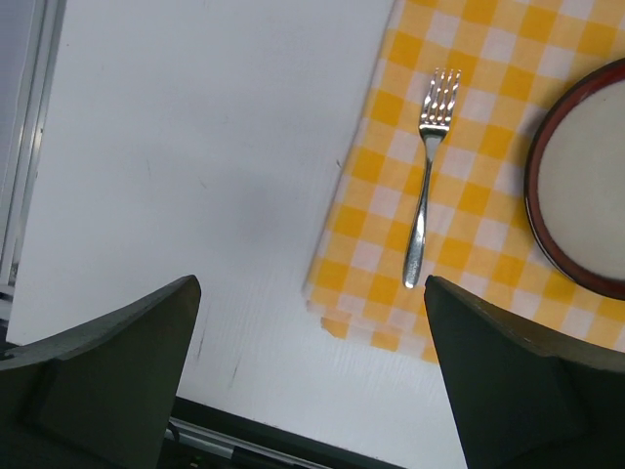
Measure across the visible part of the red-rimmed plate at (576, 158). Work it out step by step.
Physical span ≈ 16.0 cm
Opposite edges: (574, 85), (574, 280)
Span in the image = 280 − 85 = 195 px
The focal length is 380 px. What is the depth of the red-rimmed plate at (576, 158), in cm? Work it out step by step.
Depth = focal length × physical span / span in the image = 380 × 16.0 / 195 = 31.2 cm
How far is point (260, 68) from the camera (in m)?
0.347
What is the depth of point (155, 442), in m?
0.111
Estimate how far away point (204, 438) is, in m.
0.386
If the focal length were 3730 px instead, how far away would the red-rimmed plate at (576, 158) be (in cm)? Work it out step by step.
Depth = focal length × physical span / span in the image = 3730 × 16.0 / 195 = 306.1 cm
